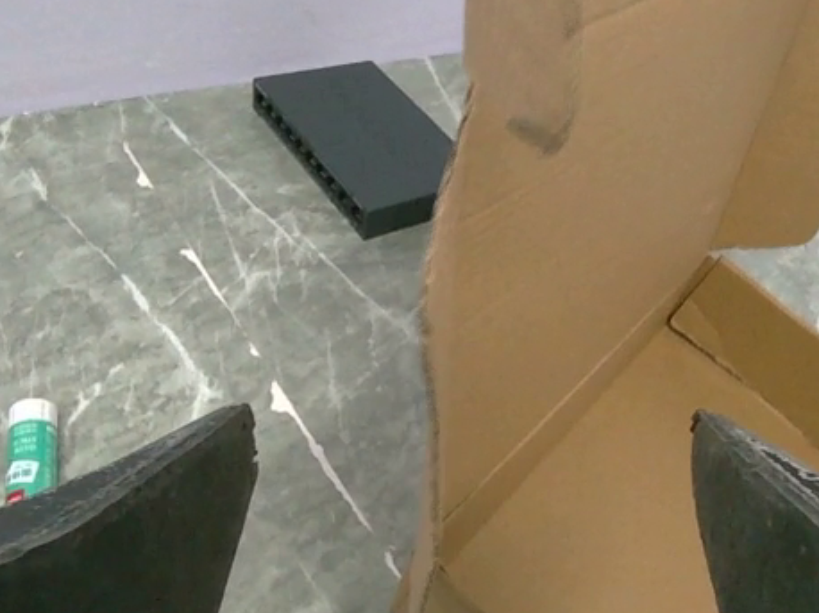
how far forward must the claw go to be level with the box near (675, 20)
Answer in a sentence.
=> Projected onto the approach axis, the distance from the fingertips to the box near (675, 20) comes to 14.6 cm.
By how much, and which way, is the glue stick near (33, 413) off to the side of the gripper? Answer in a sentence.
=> In the left-right direction, the glue stick near (33, 413) is displaced from the claw by 20.7 cm to the left.
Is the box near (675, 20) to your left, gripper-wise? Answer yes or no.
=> No
